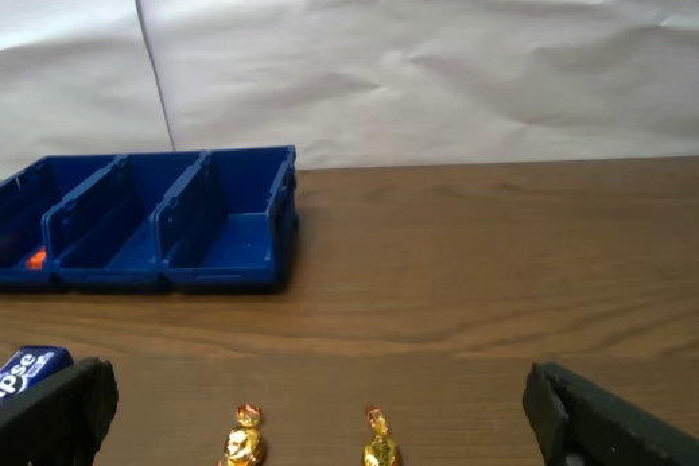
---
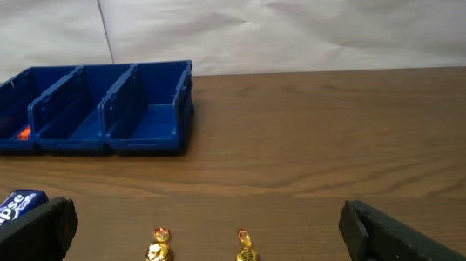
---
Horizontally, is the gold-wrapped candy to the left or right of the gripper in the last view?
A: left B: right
A
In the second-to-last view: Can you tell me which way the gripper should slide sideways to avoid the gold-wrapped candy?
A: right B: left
A
